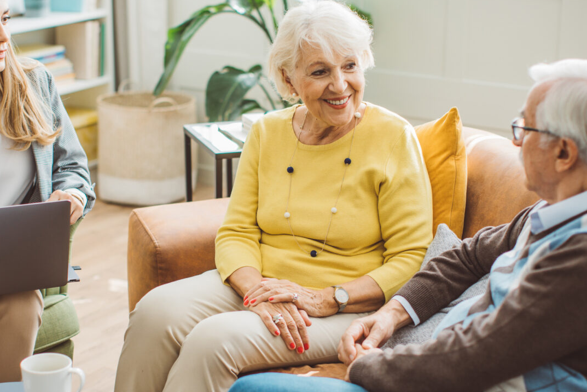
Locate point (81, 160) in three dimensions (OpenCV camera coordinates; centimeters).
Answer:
(-56, -9, 201)

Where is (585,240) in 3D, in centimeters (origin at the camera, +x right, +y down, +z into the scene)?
(42, 7, 113)

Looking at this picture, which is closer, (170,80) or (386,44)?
(386,44)

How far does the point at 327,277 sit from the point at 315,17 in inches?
22.8

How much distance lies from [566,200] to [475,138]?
82 cm

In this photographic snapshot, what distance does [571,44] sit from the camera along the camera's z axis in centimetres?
296

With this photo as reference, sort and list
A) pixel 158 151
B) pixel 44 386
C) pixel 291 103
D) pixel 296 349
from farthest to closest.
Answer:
pixel 158 151 → pixel 291 103 → pixel 296 349 → pixel 44 386

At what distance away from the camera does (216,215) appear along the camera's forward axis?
78.0 inches

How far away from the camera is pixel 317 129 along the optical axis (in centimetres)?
183

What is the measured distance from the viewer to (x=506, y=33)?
3.09 m

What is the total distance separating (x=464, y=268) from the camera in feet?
5.16

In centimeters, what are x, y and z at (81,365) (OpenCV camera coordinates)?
(-65, 52, 233)

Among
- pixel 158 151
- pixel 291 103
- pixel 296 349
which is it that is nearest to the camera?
pixel 296 349

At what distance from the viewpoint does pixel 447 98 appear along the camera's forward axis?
3266mm

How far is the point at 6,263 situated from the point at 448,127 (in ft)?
3.43

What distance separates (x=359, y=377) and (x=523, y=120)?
52 centimetres

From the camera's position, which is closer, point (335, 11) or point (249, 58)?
point (335, 11)

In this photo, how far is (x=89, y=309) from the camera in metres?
2.73

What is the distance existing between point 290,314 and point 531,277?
588 mm

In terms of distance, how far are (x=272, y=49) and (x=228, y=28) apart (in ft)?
6.98

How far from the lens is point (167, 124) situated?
144 inches

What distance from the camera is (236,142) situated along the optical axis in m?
2.44

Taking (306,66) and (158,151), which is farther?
(158,151)
